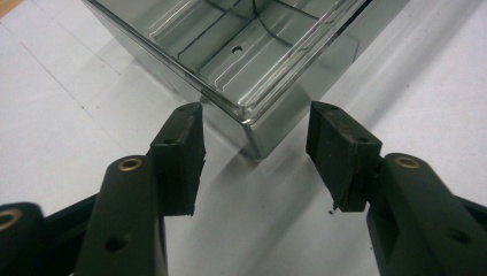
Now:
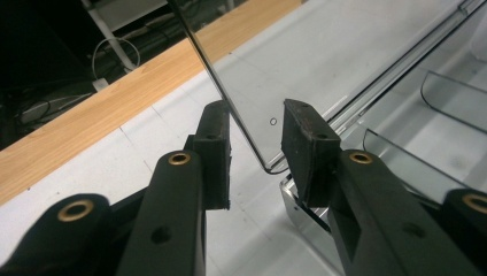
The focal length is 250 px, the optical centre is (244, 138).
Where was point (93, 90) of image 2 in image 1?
hidden
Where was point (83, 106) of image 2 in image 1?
out of view
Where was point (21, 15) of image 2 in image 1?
out of view
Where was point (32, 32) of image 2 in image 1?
out of view
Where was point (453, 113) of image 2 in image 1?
out of view
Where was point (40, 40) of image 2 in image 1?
out of view
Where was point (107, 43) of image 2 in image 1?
out of view
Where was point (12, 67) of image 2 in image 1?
out of view
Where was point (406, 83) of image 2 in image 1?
out of view
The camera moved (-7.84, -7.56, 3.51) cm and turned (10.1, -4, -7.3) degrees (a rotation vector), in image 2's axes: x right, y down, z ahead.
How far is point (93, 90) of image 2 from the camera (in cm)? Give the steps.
Match in image 1: hidden, so can't triangulate
Depth ≈ 142.1 cm
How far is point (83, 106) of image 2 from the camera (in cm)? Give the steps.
Match in image 1: out of view, so can't triangulate
Depth ≈ 26.7 cm
